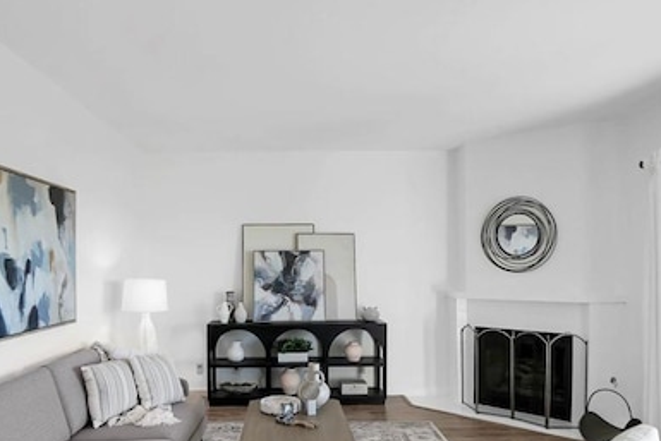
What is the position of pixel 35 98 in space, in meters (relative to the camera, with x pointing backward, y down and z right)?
(-2.99, -0.75, -1.86)

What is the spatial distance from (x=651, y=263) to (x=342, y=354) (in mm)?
2778

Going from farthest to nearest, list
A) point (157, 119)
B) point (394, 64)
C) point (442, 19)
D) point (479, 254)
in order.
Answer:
point (479, 254) > point (157, 119) > point (394, 64) > point (442, 19)

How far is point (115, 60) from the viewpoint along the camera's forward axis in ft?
9.43

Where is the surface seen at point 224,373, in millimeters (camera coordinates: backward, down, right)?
(-4905, 1628, -1140)

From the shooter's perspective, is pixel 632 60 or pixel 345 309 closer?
pixel 632 60

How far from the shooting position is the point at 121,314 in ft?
13.8

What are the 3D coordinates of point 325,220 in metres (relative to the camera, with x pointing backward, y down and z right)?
(-5.18, 0.02, -0.07)

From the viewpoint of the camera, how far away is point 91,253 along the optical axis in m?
3.75

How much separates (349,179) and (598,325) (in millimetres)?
2695

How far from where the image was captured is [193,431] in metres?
3.03

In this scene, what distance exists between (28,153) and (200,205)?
2.26 m

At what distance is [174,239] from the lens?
5.05 meters

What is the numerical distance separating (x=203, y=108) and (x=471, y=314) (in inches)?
126

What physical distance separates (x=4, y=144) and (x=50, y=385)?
4.54 feet

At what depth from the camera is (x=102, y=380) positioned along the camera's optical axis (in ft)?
9.28

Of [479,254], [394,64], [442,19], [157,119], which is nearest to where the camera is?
[442,19]

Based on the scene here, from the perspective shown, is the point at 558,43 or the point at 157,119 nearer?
the point at 558,43

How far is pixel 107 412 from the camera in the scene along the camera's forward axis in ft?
9.11

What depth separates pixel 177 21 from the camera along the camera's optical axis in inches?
96.0

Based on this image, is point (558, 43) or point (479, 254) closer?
point (558, 43)

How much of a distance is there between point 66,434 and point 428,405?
3.34m

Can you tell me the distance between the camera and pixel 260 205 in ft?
16.9
